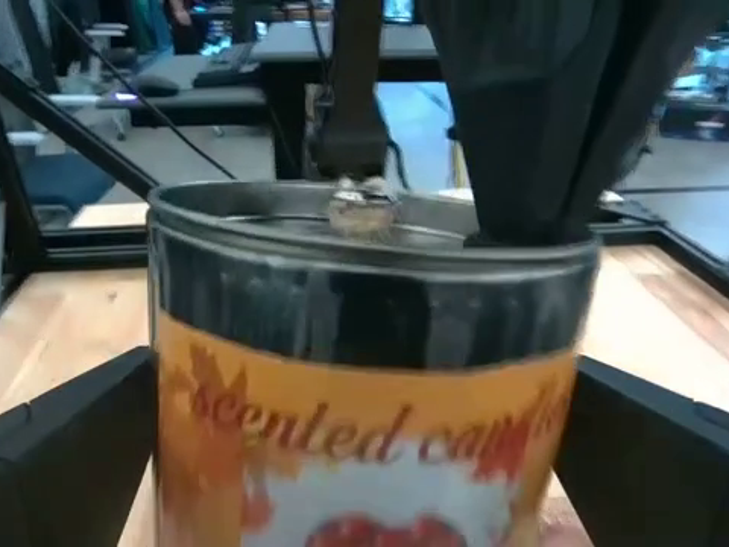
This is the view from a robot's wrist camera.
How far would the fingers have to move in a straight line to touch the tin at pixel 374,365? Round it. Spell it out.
Five centimetres
